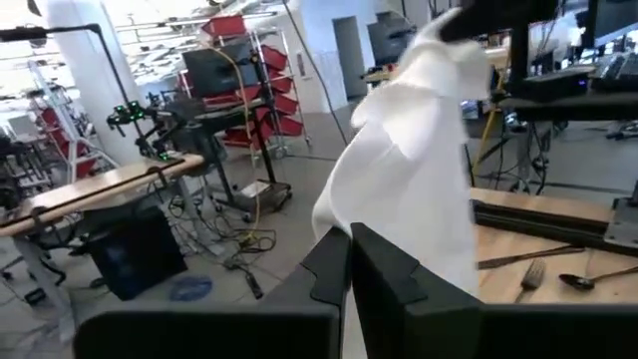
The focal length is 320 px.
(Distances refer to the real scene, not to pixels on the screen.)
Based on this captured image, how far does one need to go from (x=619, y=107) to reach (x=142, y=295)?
2.610 m

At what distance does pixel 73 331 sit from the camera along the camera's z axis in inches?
78.69

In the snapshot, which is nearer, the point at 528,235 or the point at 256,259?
the point at 528,235

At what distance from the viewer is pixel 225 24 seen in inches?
153.30

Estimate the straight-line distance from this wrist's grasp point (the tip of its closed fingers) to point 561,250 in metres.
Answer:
0.675

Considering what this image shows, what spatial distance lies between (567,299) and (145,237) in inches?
93.35

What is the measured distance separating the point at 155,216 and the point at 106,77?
1.347m

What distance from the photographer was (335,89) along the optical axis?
5.950 m

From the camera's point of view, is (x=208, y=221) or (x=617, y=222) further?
(x=208, y=221)

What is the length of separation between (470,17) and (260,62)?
9.511 feet

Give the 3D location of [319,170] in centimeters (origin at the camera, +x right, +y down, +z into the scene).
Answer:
(-2.4, -15.0, 384.0)

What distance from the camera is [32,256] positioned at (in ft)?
6.628

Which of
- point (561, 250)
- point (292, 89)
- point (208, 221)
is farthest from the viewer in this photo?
point (292, 89)

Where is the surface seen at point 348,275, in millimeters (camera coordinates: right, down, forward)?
(7, 23, 79)

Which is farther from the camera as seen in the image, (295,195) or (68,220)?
(295,195)

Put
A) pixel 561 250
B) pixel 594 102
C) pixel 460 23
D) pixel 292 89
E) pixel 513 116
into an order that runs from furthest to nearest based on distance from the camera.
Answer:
pixel 292 89 > pixel 513 116 > pixel 594 102 > pixel 561 250 > pixel 460 23

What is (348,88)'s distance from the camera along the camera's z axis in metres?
6.084

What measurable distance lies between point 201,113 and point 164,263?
1353 mm

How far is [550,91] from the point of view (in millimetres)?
851

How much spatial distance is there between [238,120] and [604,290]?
2776 millimetres

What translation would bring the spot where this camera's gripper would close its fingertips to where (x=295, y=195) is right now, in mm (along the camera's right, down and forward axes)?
(-273, 115, 3174)

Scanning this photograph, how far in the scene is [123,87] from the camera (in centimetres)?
256.2

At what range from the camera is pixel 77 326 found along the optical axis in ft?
6.720

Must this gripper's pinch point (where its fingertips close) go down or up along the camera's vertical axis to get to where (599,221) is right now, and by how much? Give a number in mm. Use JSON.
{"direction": "down", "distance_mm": 58}

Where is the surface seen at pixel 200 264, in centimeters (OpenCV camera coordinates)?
(-91.0, 61.9, 242.7)

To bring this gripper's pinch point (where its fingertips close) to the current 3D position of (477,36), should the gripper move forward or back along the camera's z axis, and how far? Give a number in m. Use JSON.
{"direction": "forward", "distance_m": 0.145}

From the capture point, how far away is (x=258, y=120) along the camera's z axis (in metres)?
3.193
